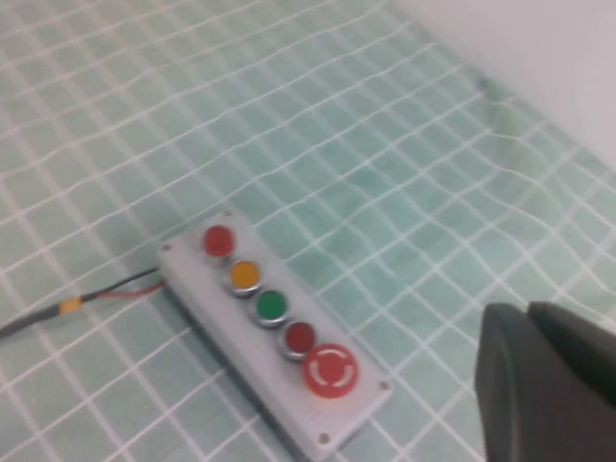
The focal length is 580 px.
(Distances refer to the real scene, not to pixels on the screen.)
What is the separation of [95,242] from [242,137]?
0.195 m

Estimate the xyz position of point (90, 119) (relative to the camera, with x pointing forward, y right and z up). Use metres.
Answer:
(0.617, -0.220, 0.124)

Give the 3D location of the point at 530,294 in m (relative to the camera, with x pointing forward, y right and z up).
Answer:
(0.556, 0.219, -0.054)

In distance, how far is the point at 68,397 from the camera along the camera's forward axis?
44.5 centimetres

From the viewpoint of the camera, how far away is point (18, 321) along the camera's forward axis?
1.556 ft

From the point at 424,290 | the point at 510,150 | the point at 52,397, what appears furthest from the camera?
the point at 510,150

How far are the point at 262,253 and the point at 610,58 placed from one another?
417 millimetres

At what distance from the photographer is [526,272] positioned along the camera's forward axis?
57.0 centimetres

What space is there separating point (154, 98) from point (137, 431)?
14.52 inches

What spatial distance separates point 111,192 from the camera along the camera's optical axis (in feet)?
1.853

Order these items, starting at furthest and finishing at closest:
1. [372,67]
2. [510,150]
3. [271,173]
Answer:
[372,67]
[510,150]
[271,173]

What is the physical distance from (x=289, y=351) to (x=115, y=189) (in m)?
0.269

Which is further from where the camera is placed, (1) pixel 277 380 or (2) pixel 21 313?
(2) pixel 21 313

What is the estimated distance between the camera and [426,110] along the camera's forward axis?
0.694m

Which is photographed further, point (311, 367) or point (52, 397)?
point (52, 397)

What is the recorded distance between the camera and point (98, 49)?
2.244ft

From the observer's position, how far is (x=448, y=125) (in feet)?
2.243

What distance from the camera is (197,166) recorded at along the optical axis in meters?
0.599

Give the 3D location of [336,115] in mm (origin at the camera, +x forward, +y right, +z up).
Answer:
(670, 42, 141)

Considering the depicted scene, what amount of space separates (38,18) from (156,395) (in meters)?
0.501

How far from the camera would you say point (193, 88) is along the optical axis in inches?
26.23

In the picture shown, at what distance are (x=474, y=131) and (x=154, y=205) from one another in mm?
376

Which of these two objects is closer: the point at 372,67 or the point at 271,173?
the point at 271,173
